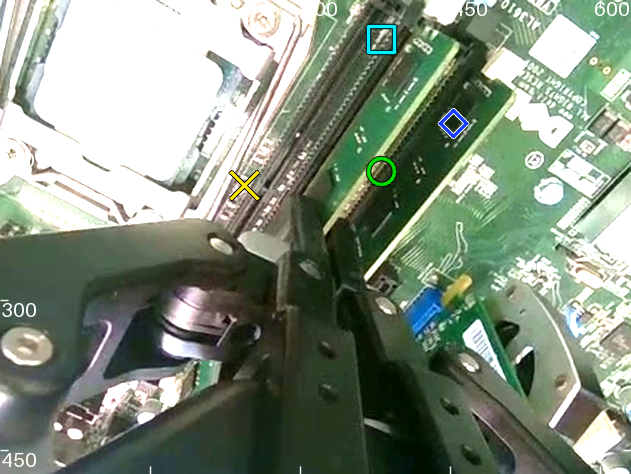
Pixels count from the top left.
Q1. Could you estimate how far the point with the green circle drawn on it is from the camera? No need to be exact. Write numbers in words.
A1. Seven inches.

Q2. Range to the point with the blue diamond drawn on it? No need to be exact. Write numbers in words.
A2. Six inches.

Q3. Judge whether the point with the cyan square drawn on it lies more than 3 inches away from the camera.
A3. Yes.

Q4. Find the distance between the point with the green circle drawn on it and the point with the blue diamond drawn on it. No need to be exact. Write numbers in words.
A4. One inch.

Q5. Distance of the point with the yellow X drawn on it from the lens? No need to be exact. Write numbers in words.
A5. Seven inches.

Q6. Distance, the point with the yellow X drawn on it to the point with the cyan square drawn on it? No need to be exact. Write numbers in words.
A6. Two inches.

